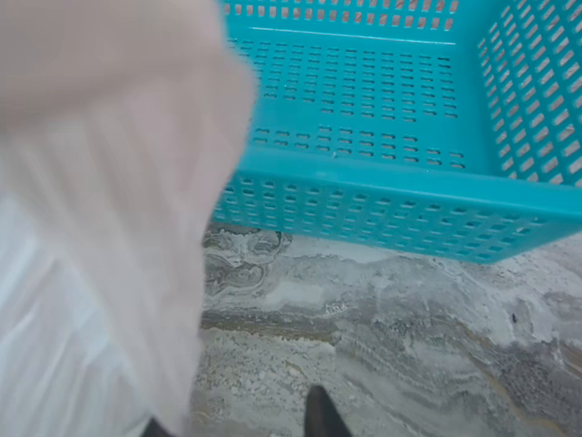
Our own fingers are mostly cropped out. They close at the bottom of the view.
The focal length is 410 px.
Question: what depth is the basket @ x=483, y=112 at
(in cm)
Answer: 30.2 centimetres

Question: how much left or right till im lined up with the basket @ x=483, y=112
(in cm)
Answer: 17.8 centimetres right

